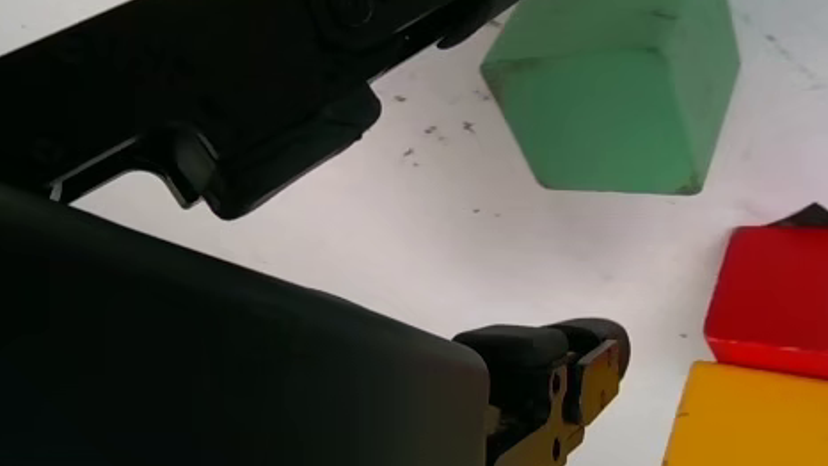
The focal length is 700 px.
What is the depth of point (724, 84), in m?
0.178
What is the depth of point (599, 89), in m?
0.158
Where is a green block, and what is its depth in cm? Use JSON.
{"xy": [617, 72], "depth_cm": 15.2}
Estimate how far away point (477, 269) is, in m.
0.381
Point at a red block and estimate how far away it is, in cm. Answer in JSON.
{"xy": [805, 299], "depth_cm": 21.0}
